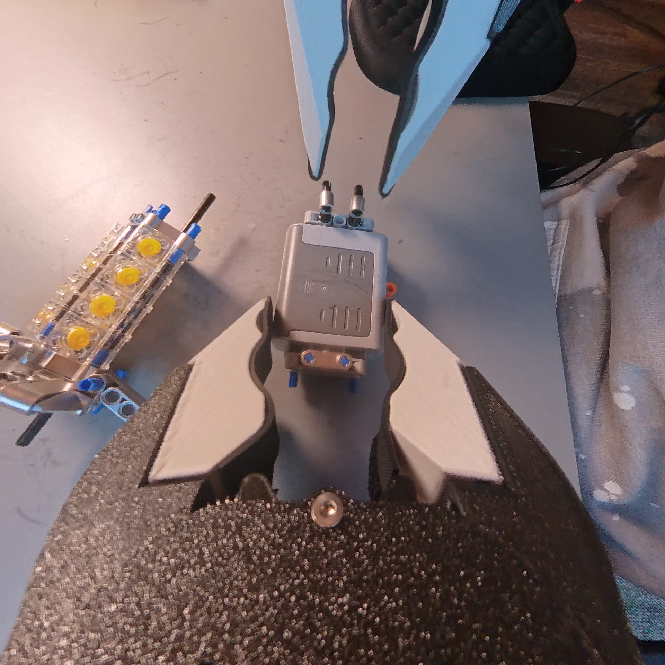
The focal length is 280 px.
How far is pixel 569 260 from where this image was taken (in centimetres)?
19.8

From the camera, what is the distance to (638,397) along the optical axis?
15.3 cm

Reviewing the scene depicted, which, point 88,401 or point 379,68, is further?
point 379,68

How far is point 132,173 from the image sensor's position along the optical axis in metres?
0.185

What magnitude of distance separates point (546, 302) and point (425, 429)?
16.6 cm

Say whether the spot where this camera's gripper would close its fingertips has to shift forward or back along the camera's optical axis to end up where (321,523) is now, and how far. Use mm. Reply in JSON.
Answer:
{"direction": "back", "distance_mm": 102}

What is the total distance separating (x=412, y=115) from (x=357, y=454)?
0.162 metres

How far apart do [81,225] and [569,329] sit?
318mm

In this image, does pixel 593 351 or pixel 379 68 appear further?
pixel 379 68

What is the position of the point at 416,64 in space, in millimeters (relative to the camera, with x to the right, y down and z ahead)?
(32, -104, 108)

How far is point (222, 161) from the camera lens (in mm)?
193

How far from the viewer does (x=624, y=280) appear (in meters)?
0.168

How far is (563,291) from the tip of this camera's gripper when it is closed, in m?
0.166

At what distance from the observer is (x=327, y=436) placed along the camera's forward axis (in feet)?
0.496

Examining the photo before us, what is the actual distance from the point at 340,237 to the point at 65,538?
14.0 centimetres

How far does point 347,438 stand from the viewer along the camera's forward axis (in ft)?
0.498

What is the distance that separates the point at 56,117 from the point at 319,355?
0.250 metres

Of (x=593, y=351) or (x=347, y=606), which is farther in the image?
(x=593, y=351)

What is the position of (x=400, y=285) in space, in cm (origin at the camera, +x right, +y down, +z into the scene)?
(4.4, -3.0, 17.9)

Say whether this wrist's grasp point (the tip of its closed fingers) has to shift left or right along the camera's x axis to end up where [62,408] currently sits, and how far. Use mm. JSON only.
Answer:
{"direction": "left", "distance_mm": 92}

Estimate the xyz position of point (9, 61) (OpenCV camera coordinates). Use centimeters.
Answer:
(-23.3, -19.5, 20.1)

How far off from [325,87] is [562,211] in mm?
216

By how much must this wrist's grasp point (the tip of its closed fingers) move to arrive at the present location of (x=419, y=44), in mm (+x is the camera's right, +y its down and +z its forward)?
(35, -103, -39)

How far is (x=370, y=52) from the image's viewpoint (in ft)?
0.698

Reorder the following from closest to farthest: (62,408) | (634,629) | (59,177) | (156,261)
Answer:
(62,408) < (156,261) < (59,177) < (634,629)

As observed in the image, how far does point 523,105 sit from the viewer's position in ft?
0.750

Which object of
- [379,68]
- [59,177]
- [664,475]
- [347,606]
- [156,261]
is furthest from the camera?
[379,68]
